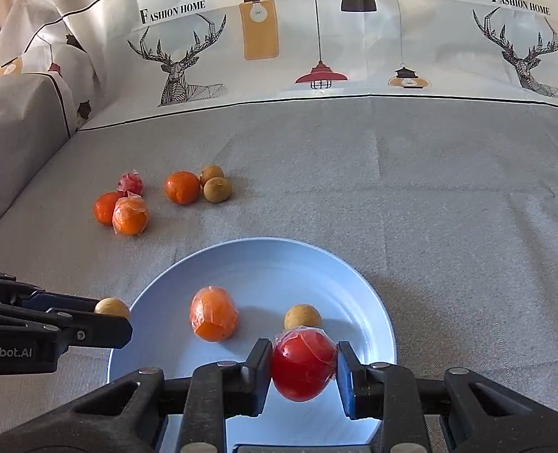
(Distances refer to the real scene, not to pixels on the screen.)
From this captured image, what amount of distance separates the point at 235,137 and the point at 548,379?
1.417 ft

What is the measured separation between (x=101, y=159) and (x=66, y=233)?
0.15 m

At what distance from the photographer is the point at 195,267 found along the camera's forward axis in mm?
283

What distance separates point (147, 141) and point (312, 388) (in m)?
0.46

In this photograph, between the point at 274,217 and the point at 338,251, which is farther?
the point at 274,217

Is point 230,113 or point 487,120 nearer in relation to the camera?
point 487,120

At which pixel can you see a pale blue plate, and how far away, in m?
(356, 289), 0.244 m

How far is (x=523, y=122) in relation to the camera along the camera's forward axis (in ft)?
1.31

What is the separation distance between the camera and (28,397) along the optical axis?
0.773 ft

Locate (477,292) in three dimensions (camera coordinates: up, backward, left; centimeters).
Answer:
(-5.0, -24.8, -15.7)

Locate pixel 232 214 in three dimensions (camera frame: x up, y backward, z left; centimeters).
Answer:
(1.3, -35.7, 4.6)

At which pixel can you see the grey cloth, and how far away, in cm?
[498,232], 28.6 cm

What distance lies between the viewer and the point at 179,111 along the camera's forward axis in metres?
0.54

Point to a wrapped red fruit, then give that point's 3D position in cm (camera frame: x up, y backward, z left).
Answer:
(303, 362), at (-5.1, -12.6, -0.9)

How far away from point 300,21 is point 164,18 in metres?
0.25

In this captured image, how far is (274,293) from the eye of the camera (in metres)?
0.27

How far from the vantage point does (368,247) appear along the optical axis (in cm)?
29.9

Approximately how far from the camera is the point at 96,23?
21.49 inches

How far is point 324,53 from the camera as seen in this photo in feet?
1.80

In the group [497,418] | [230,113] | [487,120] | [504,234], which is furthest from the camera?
[230,113]

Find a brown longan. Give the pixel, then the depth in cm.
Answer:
(302, 316), 23.5 cm
